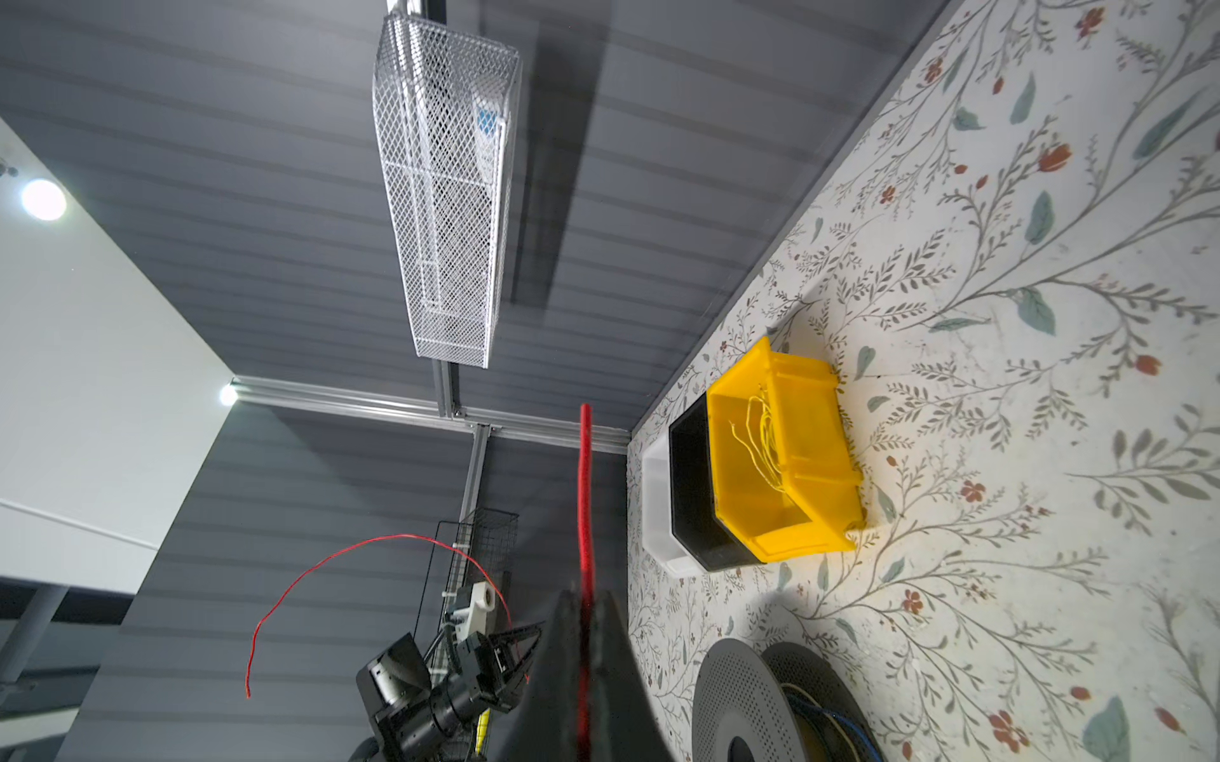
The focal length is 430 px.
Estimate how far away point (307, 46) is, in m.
0.421
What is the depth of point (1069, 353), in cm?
24.4
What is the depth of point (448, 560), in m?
0.925
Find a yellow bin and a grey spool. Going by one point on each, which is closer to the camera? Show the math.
Yellow bin: pixel (777, 382), depth ≈ 39.1 cm
Grey spool: pixel (739, 710), depth ≈ 6.4 cm
Comparison: 6.4 < 39.1
Answer: grey spool
